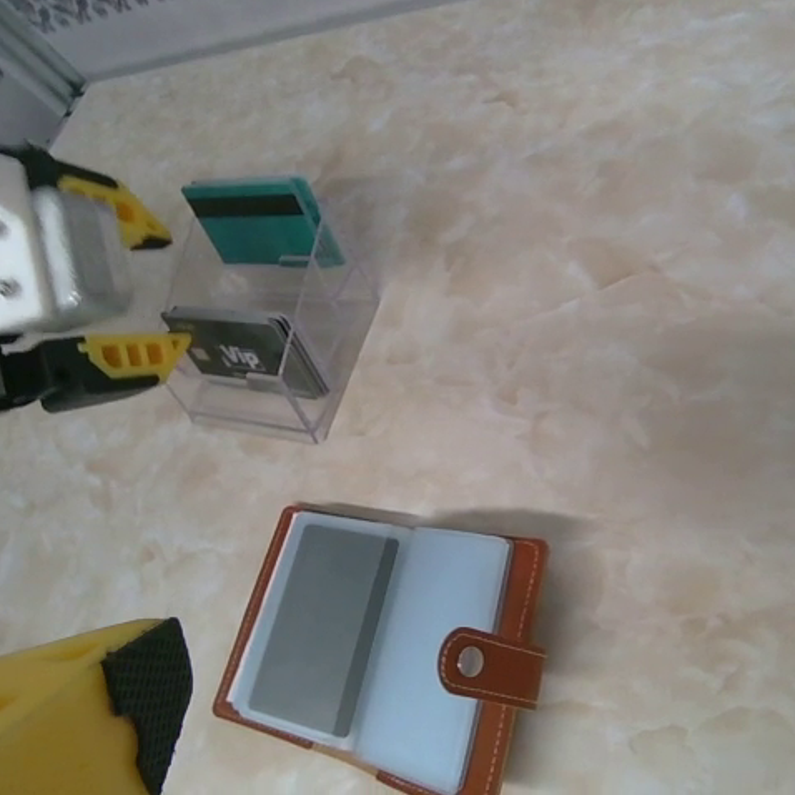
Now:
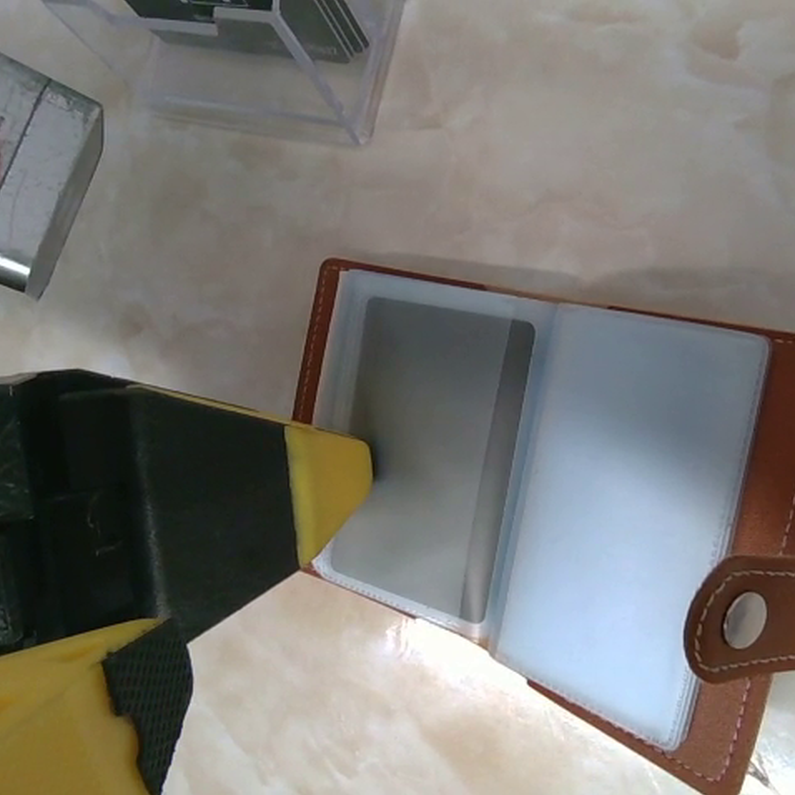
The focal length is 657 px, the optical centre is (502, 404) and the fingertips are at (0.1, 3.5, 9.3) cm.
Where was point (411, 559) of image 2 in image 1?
[306, 694]
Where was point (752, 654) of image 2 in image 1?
[480, 684]
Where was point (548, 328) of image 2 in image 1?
[407, 543]
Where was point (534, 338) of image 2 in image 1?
[398, 548]
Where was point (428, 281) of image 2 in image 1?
[343, 517]
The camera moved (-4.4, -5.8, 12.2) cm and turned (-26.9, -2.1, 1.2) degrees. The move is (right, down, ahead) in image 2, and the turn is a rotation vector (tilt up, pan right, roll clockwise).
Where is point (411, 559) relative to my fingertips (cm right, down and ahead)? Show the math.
In image 1: (306, 694)
Lens distortion: small
Without the rotation = (306, 694) rotated by (26.9, 2.1, -1.2) degrees = (350, 371)
Shift in y = 371 - 559 = -188 px
Pixels from centre = 371 - 404 = -33 px
Depth = (focal length × move down - pixels from centre × move ahead) / shift = (657 × (-5.8) - (-33) × 12.2) / (-188) = (-3810.6 - (-402.6)) / (-188) = -3408 / (-188) = 18.1 cm
Right of the camera = (x - centre x) × depth / focal length = (411 - 502) × 18.1 / 657 = -2.5 cm
Down from the camera = (y - centre y) × depth / focal length = (559 - 404) × 18.1 / 657 = 4.3 cm
From the fingertips = (right, down, depth) - fingertips = (-2.5, 4.3, 18.1) - (0.1, 3.5, 9.3) = (-2.6, 0.8, 8.8) cm
Would closing now pinch that exact spot? no
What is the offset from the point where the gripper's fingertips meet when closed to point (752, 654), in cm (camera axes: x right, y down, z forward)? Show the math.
In image 1: (480, 684)
Lens distortion: small
Without the rotation = (480, 684) rotated by (26.9, 2.1, -1.2) degrees = (508, 360)
Shift in y = 360 - 654 = -294 px
Pixels from centre = 360 - 404 = -44 px
Depth = (focal length × move down - pixels from centre × move ahead) / shift = (657 × (-5.8) - (-44) × 12.2) / (-294) = (-3810.6 - (-536.8)) / (-294) = -3273.8 / (-294) = 11.1 cm
Right of the camera = (x - centre x) × depth / focal length = (752 - 502) × 11.1 / 657 = 4.2 cm
Down from the camera = (y - centre y) × depth / focal length = (654 - 404) × 11.1 / 657 = 4.2 cm
From the fingertips = (right, down, depth) - fingertips = (4.2, 4.2, 11.1) - (0.1, 3.5, 9.3) = (4.1, 0.7, 1.8) cm
Would closing now pinch that exact spot? maybe
